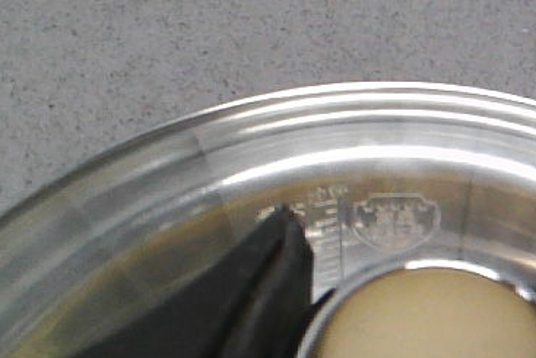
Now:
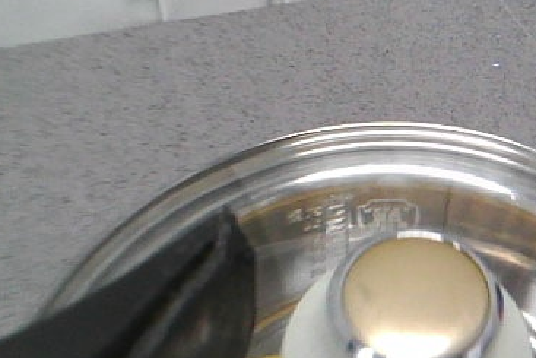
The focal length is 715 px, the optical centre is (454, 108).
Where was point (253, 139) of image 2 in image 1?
hidden
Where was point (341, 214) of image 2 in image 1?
[332, 213]
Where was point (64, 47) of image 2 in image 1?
[14, 4]
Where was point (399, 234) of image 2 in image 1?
[419, 259]
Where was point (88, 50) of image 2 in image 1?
[41, 7]
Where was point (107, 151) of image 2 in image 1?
[54, 126]
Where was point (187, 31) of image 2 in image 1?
out of view
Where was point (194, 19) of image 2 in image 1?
out of view
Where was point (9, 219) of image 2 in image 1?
out of view
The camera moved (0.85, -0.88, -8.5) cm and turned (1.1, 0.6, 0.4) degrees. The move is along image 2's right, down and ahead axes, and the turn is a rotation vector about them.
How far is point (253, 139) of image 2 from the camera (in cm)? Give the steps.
In image 1: hidden, so can't triangulate
Depth by eye: about 47.8 cm
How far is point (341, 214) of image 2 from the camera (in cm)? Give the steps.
In image 1: (332, 213)
Lens distortion: small
With the camera's turn undone = (332, 213) rotated by (-1.1, -0.6, -0.4) degrees = (325, 228)
Shift in x = 325 - 341 = -16 px
Pixels from centre = 325 - 454 = -129 px
Depth = (focal length * move right - pixels from centre * move ahead) / shift = (715 * 0.85 - (-129) * (-8.5)) / (-16) = (607.75 - 1096.5) / (-16) = -488.75 / (-16) = 30.5 cm
